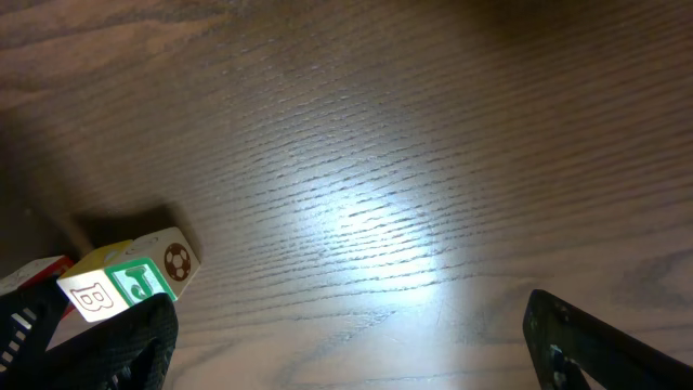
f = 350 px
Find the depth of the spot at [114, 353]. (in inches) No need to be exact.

3 inches.

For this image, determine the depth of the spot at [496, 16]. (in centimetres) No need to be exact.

15 centimetres.

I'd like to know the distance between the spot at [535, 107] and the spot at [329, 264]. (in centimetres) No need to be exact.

13 centimetres.

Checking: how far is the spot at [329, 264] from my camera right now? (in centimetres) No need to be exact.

20 centimetres.

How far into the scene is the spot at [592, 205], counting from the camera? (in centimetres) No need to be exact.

18 centimetres.

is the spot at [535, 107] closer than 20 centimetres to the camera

Yes.

